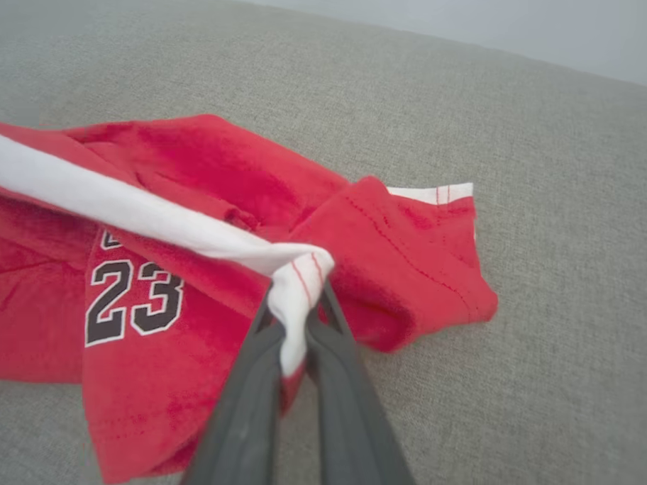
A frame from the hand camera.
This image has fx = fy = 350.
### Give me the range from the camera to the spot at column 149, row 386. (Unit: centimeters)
Somewhere near 10.4 cm.

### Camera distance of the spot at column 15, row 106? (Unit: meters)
It's 0.218 m away.

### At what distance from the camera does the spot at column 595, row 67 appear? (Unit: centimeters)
39.8 cm or so.

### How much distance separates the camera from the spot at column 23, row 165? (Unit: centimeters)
I'd estimate 12.7 cm.

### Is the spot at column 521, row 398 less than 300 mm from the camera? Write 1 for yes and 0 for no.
1

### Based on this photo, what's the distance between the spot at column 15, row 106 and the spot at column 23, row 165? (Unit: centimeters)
It's about 14.3 cm.

